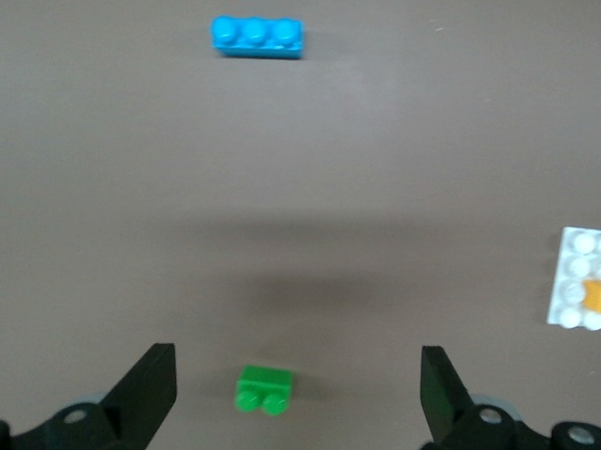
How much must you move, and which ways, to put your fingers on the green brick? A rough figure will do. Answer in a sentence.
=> Reaching the green brick means the fingers travel 6 cm to the left, 20 cm down and 32 cm forward.
